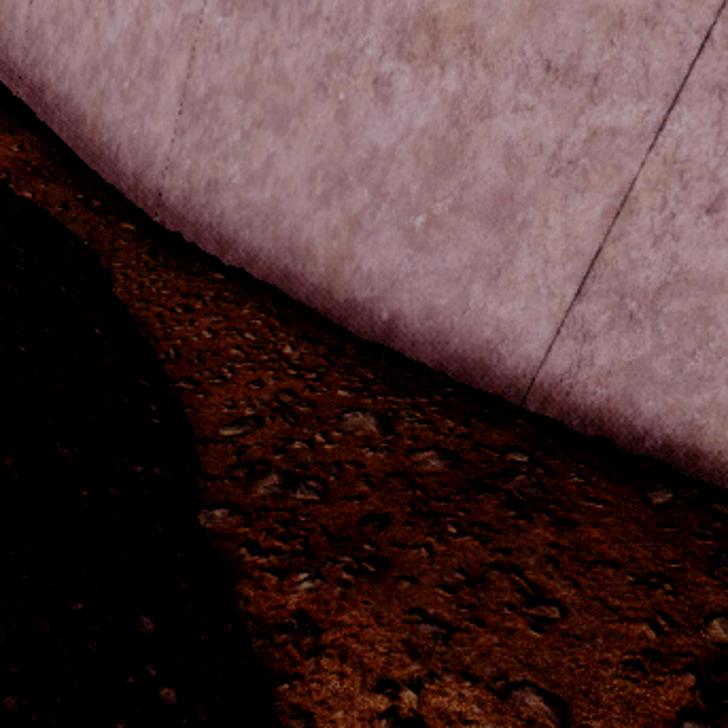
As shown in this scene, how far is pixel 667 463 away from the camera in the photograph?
280 centimetres

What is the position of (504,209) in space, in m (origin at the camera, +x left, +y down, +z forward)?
(-0.68, -0.72, 3.51)

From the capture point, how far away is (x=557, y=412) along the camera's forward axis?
3.18m

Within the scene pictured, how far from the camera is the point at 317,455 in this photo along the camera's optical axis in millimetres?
2778

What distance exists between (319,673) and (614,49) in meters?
2.86

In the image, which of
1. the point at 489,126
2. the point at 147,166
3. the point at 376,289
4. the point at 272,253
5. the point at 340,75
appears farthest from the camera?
the point at 147,166

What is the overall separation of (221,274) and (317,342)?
1.24 metres

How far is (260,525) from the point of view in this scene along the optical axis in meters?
2.29

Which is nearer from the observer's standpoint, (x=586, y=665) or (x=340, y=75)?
(x=586, y=665)

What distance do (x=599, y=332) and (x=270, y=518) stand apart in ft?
5.56

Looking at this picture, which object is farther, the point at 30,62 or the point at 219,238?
the point at 30,62

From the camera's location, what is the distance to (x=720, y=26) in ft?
9.49

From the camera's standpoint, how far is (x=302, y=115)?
4.71 m

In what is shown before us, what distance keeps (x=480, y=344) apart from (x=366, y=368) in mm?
608

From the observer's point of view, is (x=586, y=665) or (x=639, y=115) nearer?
(x=586, y=665)

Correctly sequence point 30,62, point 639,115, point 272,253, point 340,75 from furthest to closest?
1. point 30,62
2. point 272,253
3. point 340,75
4. point 639,115

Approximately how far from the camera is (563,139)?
3.32 m

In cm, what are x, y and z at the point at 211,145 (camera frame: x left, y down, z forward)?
(117, -160, 549)

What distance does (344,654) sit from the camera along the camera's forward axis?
1.74 metres

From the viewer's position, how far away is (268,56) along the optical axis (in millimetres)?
5023

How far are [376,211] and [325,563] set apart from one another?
2.54 m

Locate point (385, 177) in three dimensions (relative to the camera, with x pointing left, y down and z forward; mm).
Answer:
(-116, -1022, 4122)

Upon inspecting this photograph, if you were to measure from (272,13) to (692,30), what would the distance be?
299cm
